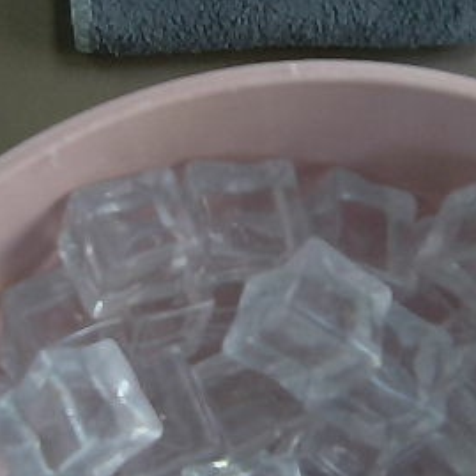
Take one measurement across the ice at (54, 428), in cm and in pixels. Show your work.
Physical span ≈ 3.0 cm
Edges: (6, 454), (137, 384)
Span in pixels = √((137 − 6)² + (454 − 384)²) = 149 px
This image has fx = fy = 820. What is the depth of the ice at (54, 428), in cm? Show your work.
Distance from the camera = focal length × physical span ÷ span in pixels = 820 × 3.0 ÷ 149 = 16.5 cm
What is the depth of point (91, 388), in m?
0.166
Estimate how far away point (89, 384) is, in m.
0.166
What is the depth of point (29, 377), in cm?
16.6
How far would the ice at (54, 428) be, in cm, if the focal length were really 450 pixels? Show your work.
Distance from the camera = focal length × physical span ÷ span in pixels = 450 × 3.0 ÷ 149 = 9.1 cm
